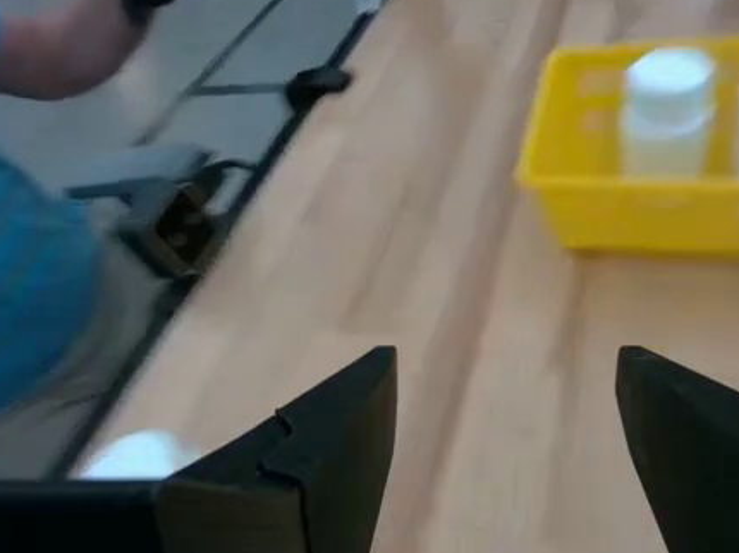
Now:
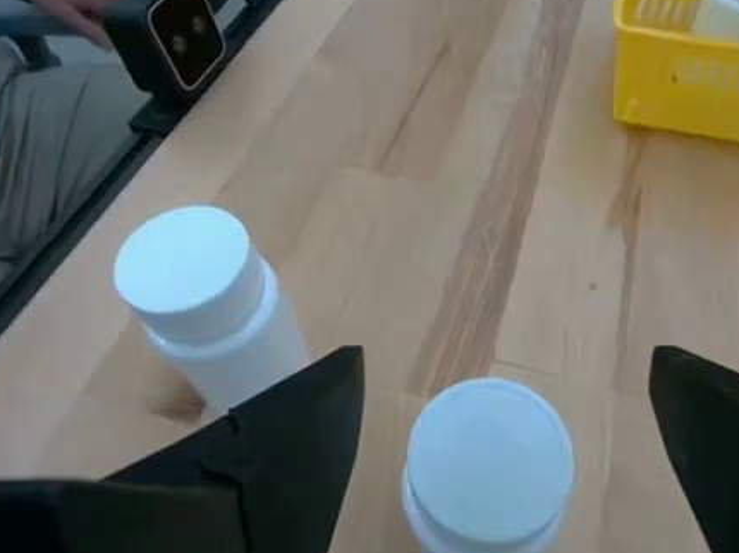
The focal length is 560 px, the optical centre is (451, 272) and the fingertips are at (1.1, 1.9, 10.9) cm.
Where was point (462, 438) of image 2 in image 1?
out of view
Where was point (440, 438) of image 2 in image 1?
out of view
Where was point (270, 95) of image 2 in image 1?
[261, 265]
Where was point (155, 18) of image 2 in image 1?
[157, 227]
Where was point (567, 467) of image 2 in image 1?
out of view
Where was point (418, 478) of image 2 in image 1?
out of view
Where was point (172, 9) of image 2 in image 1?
[169, 217]
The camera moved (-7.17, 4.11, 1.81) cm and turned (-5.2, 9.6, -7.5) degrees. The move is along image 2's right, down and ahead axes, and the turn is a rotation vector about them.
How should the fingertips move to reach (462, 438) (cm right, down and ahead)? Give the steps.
Same point in image 1: out of view, so can't triangulate
Depth by eye ≈ 12.2 cm
Right of the camera = (x - centre x) * depth / focal length = (462 - 451) * 12.2 / 560 = 0.2 cm
Down from the camera = (y - centre y) * depth / focal length = (438 - 272) * 12.2 / 560 = 3.6 cm
From the fingertips = (right, down, depth) - fingertips = (0.2, 3.6, 12.2) - (1.1, 1.9, 10.9) = (-0.9, 1.7, 1.3) cm
Would closing now pinch that exact spot? no
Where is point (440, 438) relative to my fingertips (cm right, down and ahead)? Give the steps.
Same point in image 1: out of view, so can't triangulate
Depth by eye ≈ 12.2 cm
Right of the camera = (x - centre x) * depth / focal length = (440 - 451) * 12.2 / 560 = -0.2 cm
Down from the camera = (y - centre y) * depth / focal length = (438 - 272) * 12.2 / 560 = 3.6 cm
From the fingertips = (right, down, depth) - fingertips = (-0.2, 3.6, 12.2) - (1.1, 1.9, 10.9) = (-1.3, 1.7, 1.3) cm
Would closing now pinch that exact spot? no
